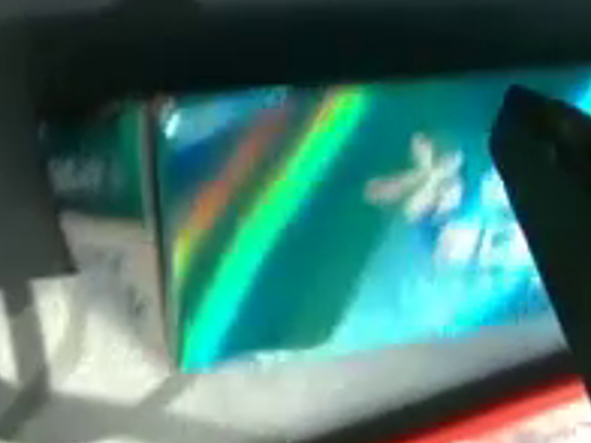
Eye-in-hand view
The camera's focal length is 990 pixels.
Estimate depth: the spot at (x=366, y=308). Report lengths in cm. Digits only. 15.0
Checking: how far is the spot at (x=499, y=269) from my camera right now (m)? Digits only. 0.158
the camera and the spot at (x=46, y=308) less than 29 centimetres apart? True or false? true
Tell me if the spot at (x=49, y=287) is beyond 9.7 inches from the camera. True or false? false
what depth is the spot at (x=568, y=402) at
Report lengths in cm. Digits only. 23.0
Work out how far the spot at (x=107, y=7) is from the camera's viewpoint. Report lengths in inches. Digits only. 7.1
